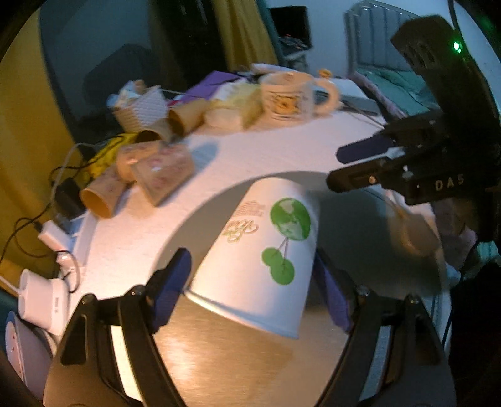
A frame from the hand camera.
Tearing strips off a print of this image starting at its bottom, which of the yellow-printed mug or the white paper cup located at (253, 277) is torn away first?
=> the white paper cup
If the yellow-printed mug were tagged 'small' and the white paper cup tagged 'large', would the tags be wrong?
=> yes
With scissors working down from the picture's top, which of the white paper cup or the yellow-printed mug do they reach first?
=> the yellow-printed mug
After the wrist spins the camera 180 degrees about its viewing axis, where does the white lattice basket located at (148, 108) appear, right or left?
=> right
If the yellow-printed mug and the white paper cup were each laid flat in a case, which would need the shorter case, the white paper cup or the yellow-printed mug?
=> the white paper cup
